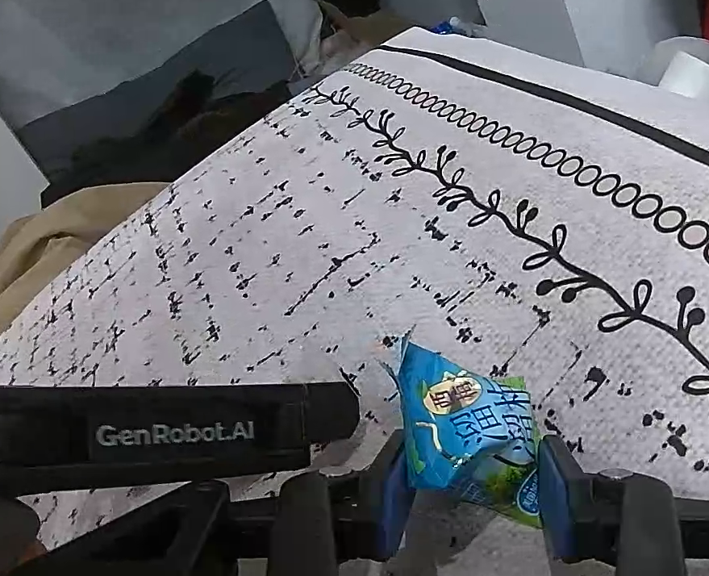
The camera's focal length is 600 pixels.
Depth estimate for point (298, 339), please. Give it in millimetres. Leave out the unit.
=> 246
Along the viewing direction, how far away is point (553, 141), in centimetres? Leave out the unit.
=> 23.1
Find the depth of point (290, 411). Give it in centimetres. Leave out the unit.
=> 16.0
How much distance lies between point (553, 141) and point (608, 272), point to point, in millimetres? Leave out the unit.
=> 79
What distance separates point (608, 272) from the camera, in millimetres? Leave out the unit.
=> 175
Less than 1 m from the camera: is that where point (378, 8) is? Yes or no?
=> no
